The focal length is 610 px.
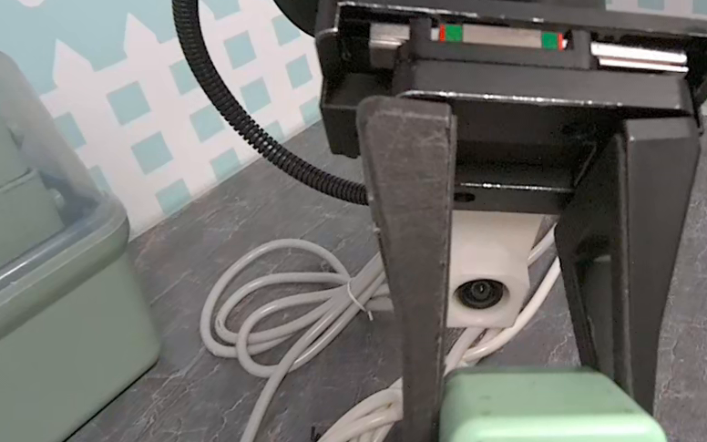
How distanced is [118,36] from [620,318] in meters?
0.576

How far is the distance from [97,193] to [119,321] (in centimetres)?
7.9

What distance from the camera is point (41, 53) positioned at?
57.7 cm

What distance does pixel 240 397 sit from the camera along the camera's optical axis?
43.0 centimetres

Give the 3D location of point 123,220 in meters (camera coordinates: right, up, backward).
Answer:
(-0.127, 0.003, -0.409)

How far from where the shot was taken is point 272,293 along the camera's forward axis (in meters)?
0.497

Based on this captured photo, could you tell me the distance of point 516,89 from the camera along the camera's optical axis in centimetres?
12.9

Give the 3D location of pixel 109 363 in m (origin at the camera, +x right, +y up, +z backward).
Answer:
(-0.141, -0.079, -0.439)

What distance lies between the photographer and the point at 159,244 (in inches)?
23.48

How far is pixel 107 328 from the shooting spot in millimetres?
429

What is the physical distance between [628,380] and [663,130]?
55 millimetres

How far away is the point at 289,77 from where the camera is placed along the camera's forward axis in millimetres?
748

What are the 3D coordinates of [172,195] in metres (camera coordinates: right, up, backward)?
(-0.170, 0.028, -0.689)

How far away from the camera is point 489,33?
0.135 metres

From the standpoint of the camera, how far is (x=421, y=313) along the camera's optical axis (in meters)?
0.129

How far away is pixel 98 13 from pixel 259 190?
197 millimetres
